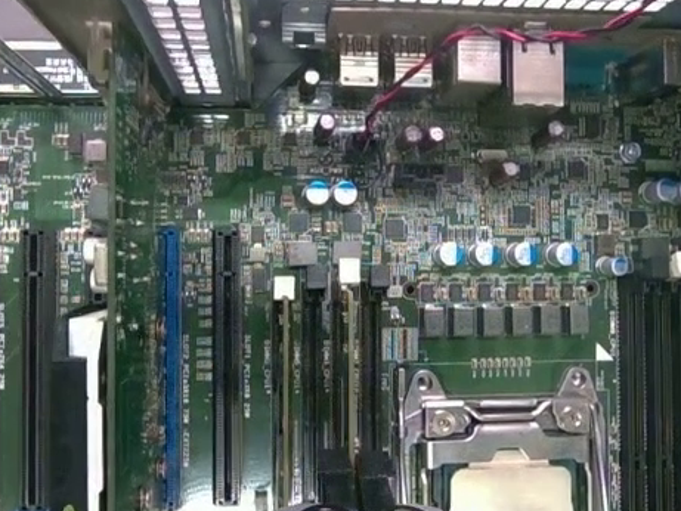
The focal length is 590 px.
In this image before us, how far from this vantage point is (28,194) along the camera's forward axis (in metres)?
0.19

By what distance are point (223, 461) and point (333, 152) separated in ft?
0.36

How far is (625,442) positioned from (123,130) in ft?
0.65

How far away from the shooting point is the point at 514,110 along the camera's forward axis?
0.620 ft

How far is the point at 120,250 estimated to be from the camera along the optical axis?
130 millimetres

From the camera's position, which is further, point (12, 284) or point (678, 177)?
point (678, 177)

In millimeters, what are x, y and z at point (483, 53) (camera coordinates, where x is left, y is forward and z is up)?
(-44, 182, 62)

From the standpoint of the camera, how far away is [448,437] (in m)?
0.20

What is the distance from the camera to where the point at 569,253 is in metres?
0.21

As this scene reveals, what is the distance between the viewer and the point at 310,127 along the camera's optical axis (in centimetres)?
20.4

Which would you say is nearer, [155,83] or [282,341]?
[155,83]

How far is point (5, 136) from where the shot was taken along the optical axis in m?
0.19

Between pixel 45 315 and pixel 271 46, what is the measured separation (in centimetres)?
11.4

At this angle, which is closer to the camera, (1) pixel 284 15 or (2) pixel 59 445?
(2) pixel 59 445

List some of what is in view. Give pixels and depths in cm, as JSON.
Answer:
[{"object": "motherboard", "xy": [495, 206], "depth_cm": 21.1}]

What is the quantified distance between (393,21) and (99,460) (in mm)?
144

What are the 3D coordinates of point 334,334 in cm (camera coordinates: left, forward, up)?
(0.2, 20.0, -2.7)

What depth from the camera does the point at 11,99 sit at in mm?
188
